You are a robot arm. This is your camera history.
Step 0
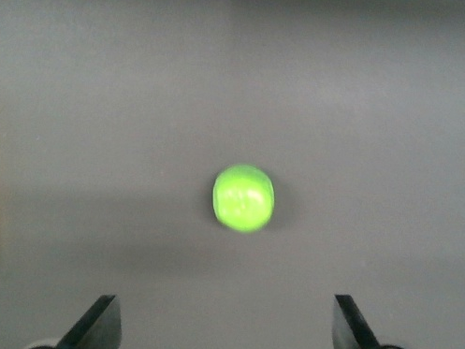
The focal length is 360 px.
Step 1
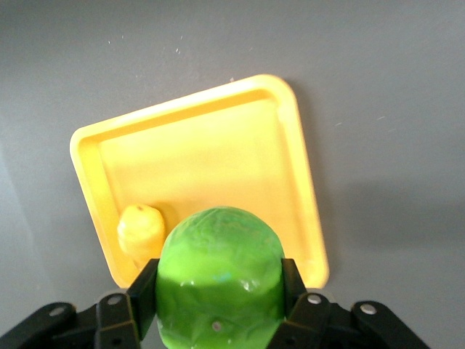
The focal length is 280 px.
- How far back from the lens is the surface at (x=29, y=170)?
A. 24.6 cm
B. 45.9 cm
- B. 45.9 cm
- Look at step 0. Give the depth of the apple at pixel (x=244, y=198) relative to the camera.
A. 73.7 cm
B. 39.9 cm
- B. 39.9 cm
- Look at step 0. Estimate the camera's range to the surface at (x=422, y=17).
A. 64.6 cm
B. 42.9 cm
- B. 42.9 cm
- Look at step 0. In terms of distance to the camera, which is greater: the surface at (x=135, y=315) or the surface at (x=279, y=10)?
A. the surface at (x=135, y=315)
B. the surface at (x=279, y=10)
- A. the surface at (x=135, y=315)
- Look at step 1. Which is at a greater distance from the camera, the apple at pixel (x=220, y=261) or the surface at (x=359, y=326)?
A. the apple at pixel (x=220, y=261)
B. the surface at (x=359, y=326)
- A. the apple at pixel (x=220, y=261)
